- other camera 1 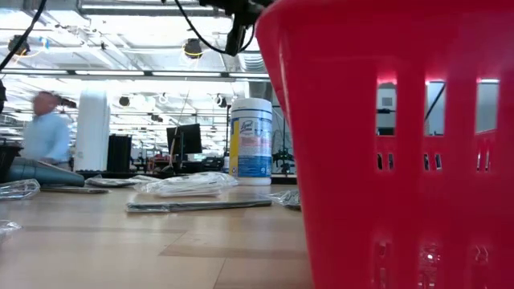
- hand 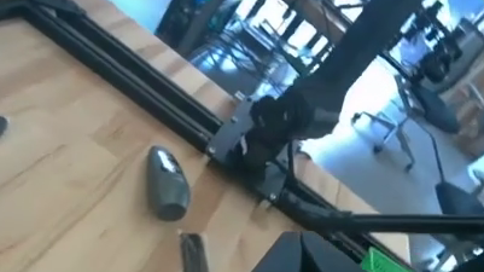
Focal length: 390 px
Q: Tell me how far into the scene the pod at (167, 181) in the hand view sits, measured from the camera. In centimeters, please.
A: 44
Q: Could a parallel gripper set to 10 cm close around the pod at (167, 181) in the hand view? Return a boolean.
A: true
